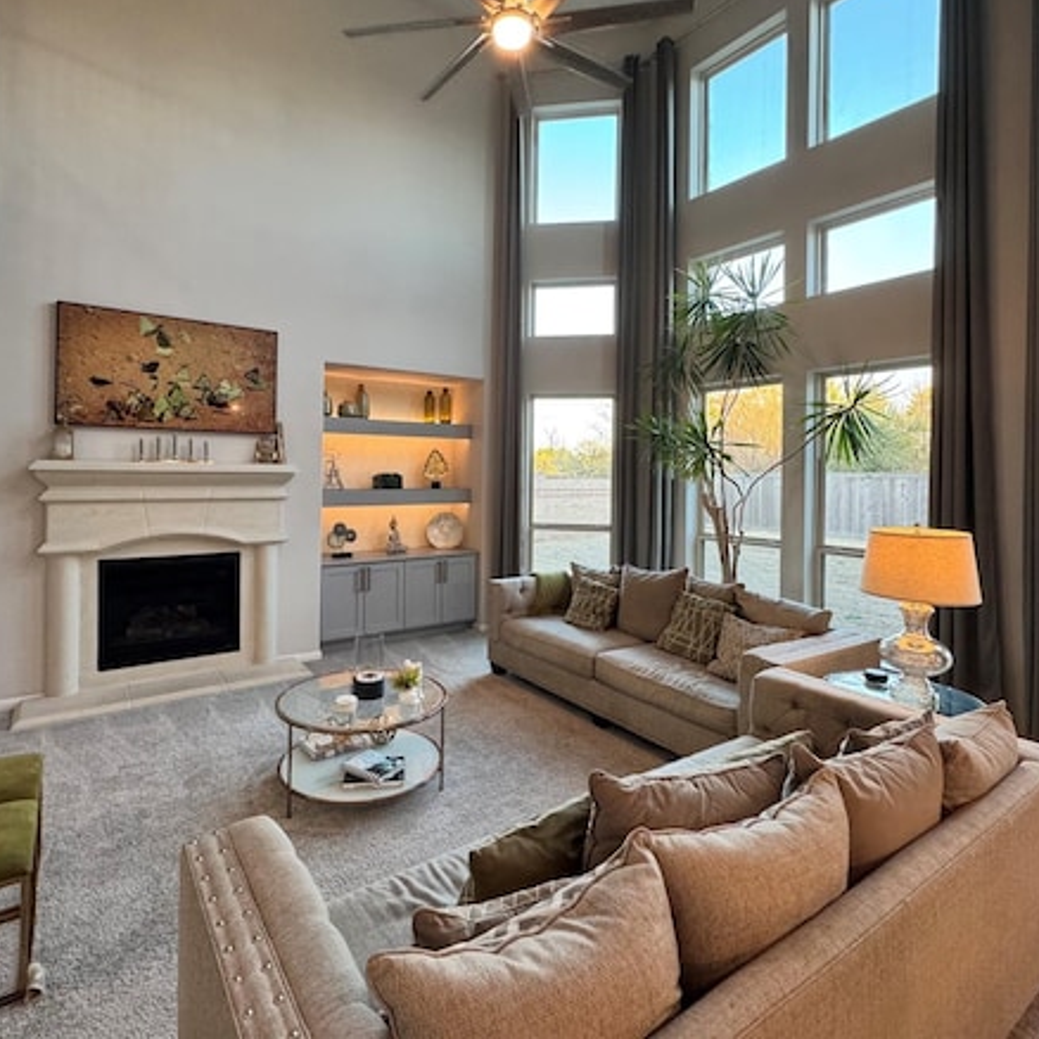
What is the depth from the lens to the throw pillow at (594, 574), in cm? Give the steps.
Edge pixels: (570, 571), (620, 579)
Real span across the view ≈ 36.3 cm
Span in the image = √((620 - 570)² + (579 - 571)²) = 51 px
Focal length ≈ 640 px
Distance = focal length × real span / span in the image = 640 × 36.3 / 51 = 455.5 cm
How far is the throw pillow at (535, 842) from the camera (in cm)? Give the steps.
Edge pixels: (462, 891), (588, 830)
Real span across the view ≈ 29.9 cm
Span in the image = √((588 - 462)² + (891 - 830)²) = 140 px
Distance = focal length × real span / span in the image = 640 × 29.9 / 140 = 136.7 cm
